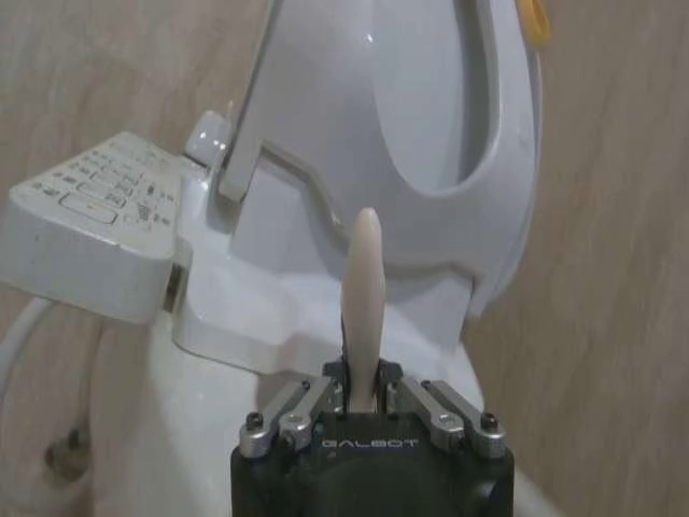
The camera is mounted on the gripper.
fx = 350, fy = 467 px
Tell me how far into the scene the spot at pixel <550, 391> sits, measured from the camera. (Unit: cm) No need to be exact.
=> around 67 cm
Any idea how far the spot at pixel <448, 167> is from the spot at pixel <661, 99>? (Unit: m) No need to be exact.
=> around 0.48 m
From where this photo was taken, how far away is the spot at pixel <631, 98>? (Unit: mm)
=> around 691 mm
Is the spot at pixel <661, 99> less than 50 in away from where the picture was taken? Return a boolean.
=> true
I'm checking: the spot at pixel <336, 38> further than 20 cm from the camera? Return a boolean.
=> true
